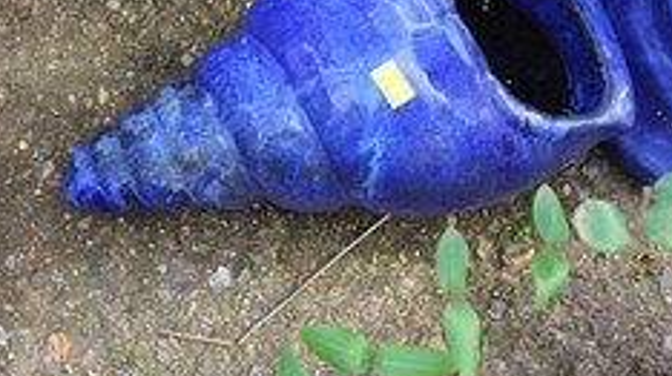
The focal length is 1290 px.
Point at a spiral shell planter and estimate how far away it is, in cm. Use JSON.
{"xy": [380, 84], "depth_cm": 80.7}
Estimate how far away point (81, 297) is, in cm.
93.7
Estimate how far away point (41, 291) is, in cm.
93.8
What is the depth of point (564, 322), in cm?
95.9
